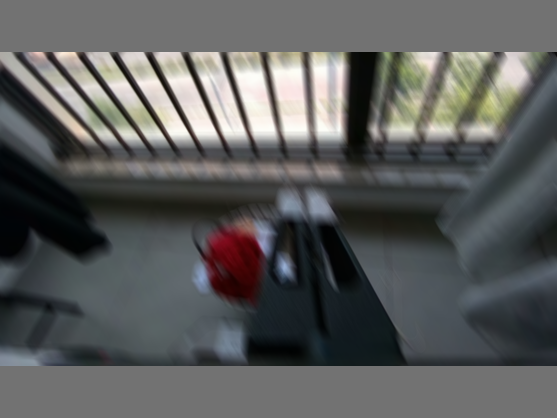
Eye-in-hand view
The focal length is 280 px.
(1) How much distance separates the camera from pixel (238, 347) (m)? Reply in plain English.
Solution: It's 0.886 m away.
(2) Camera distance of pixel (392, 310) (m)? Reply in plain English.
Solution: The depth is 1.085 m.
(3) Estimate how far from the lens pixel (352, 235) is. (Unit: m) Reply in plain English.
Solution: It's about 1.274 m away.
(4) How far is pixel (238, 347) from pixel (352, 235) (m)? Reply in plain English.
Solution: Just about 0.685 m.
